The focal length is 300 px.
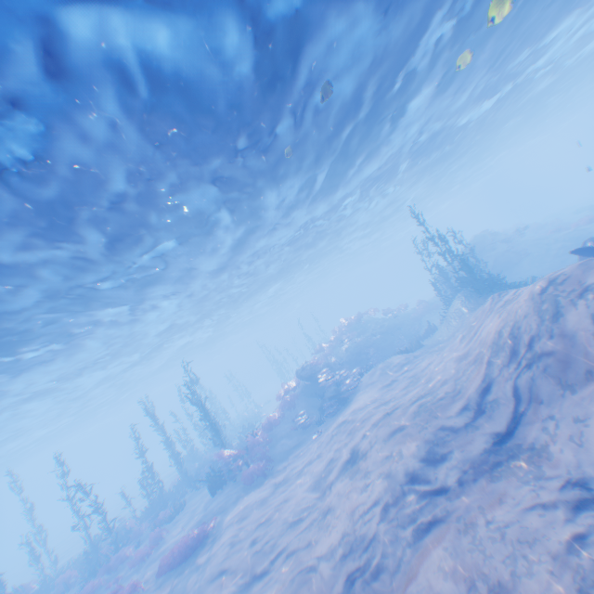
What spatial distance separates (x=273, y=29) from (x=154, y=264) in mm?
11816

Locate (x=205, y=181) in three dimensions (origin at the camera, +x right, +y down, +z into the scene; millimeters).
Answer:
(-3691, -4666, 11992)

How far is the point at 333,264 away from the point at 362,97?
126 feet

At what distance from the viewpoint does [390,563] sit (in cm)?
616

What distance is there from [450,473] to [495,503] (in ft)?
4.08

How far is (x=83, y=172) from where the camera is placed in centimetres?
857

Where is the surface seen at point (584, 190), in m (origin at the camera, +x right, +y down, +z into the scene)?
(57.15, -21.14, 59.09)

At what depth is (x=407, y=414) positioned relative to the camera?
393 inches

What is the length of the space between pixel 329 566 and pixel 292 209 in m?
17.4

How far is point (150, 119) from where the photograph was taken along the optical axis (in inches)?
325

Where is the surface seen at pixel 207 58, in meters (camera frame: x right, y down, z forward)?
(-2.30, -6.15, 7.64)

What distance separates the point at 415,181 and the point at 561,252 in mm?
14452

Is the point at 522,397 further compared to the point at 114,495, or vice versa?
the point at 114,495

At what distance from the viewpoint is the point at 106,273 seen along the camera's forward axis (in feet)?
45.6

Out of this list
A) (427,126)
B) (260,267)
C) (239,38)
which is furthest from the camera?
(260,267)

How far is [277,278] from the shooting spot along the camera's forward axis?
1404 inches

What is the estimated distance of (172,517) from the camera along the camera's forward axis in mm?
18484

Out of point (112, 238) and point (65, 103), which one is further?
point (112, 238)

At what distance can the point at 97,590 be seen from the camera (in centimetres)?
1505

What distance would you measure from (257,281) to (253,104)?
22.4 meters

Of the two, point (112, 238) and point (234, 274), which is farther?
point (234, 274)

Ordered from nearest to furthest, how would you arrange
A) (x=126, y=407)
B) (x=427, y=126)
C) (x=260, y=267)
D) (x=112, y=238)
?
(x=112, y=238) < (x=427, y=126) < (x=260, y=267) < (x=126, y=407)

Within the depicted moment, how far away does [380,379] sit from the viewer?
1655 centimetres
